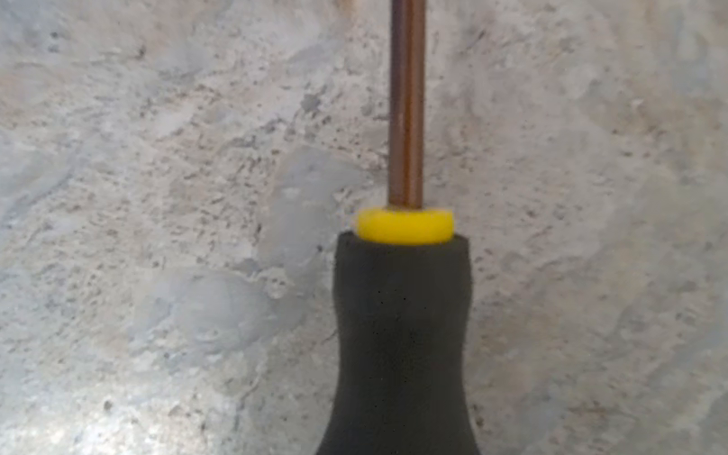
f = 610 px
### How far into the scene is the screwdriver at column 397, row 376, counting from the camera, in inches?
3.3 in

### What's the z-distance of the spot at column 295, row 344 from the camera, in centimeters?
11.0 cm

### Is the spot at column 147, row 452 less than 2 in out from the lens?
no

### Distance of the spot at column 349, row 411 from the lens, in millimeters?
86 mm

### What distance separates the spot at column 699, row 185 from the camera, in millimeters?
103 mm

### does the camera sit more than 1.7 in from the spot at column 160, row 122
yes

